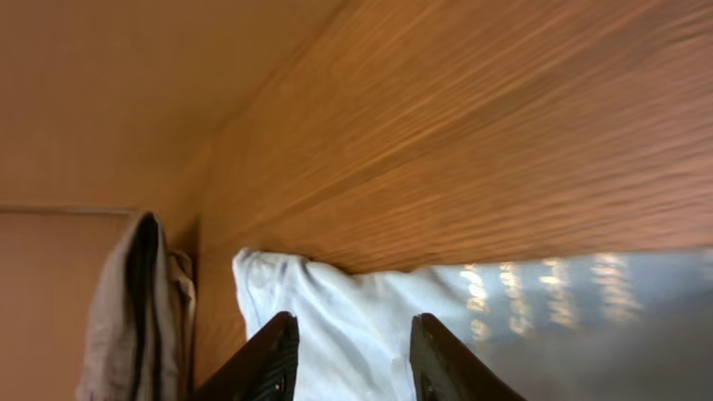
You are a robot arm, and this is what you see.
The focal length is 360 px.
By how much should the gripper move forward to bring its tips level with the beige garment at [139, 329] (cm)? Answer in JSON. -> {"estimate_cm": 23.2}
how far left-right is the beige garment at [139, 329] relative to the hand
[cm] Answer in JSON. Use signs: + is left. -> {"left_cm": 24.2}
